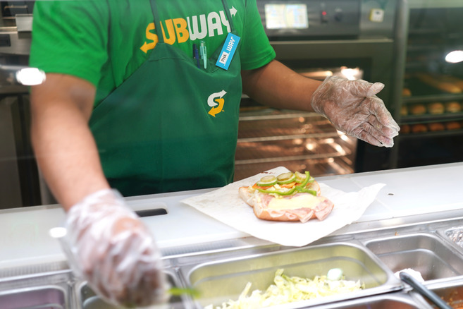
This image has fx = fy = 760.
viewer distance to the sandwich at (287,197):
1.40 m
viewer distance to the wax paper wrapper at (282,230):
1.33 m
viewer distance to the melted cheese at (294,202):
1.38 m
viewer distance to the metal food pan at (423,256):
1.38 m
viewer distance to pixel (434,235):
1.38 m
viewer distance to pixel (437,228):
1.40 m
